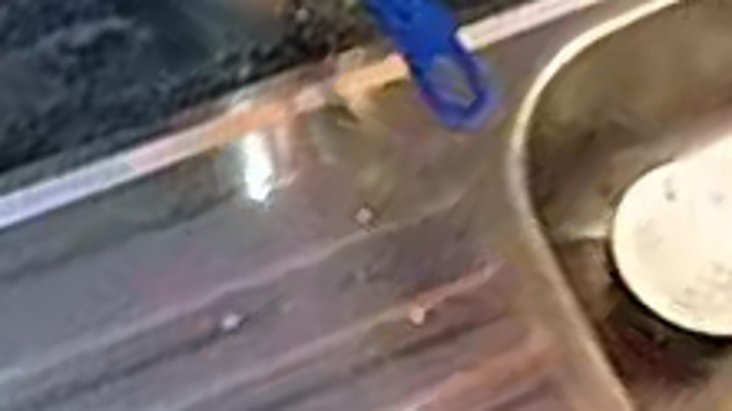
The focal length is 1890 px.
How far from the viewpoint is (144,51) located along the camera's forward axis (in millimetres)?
867

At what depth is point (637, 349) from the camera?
0.915 meters

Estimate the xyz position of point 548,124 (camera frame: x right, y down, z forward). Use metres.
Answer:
(0.094, -0.042, 0.982)

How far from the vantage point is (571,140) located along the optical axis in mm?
986

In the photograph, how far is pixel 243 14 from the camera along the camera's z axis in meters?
0.863

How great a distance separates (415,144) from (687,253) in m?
0.138

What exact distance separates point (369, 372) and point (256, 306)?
0.188 ft

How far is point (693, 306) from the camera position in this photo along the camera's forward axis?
0.859 m

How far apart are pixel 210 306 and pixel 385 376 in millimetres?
81

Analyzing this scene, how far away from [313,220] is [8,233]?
12.9cm

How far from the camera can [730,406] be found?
904 millimetres

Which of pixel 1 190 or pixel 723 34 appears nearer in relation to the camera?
pixel 1 190

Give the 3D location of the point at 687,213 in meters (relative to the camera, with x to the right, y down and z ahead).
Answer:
(0.151, 0.004, 0.887)

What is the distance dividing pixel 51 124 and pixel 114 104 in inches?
1.13

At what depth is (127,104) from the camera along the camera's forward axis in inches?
33.80

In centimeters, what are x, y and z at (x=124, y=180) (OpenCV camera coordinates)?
(-10.4, -1.0, 83.1)

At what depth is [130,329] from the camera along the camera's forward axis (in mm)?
792

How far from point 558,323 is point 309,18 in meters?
0.185

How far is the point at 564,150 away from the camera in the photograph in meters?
0.988
